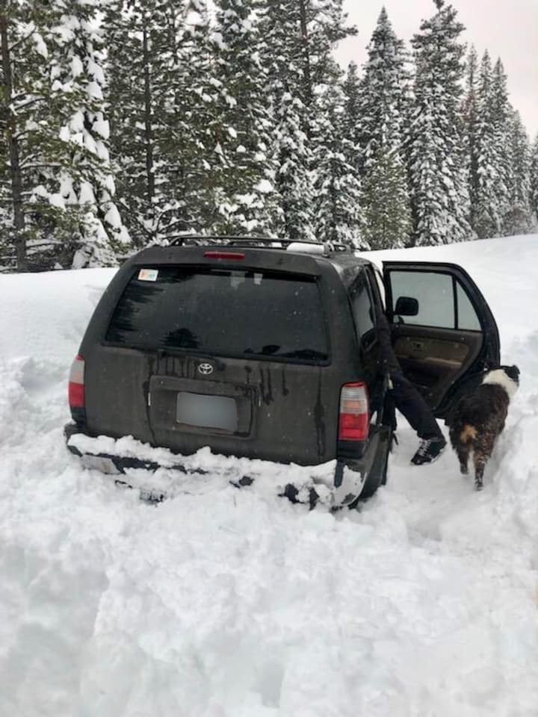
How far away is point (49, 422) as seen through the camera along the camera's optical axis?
16.7 ft

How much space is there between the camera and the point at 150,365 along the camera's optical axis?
3479mm

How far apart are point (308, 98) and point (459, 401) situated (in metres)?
31.0

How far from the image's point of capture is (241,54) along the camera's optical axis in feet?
77.6

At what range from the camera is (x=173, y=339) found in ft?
11.4

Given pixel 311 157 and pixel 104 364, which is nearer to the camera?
pixel 104 364

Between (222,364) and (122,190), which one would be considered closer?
(222,364)

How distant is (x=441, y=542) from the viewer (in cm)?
353

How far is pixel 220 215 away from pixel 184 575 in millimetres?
18553

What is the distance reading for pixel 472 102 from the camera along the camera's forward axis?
202 ft

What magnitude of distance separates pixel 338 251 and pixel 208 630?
2856mm

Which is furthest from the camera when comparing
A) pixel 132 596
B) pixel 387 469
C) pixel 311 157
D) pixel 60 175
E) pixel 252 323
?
pixel 311 157

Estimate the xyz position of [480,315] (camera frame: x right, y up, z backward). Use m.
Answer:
(2.02, 0.41, -5.23)

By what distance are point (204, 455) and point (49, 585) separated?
3.60ft

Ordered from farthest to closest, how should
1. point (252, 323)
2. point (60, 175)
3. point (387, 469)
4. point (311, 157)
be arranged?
point (311, 157) → point (60, 175) → point (387, 469) → point (252, 323)

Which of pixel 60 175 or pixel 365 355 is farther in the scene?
pixel 60 175

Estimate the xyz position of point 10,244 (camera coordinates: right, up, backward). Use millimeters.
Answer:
(-7113, 3131, -15055)

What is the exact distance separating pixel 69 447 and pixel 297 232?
85.3 feet

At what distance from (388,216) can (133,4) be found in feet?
74.7

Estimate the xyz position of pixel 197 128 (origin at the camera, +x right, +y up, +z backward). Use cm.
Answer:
(-256, 824, -1964)

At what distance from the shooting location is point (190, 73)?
21.1 metres

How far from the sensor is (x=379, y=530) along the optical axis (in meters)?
3.49

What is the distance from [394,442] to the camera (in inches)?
210
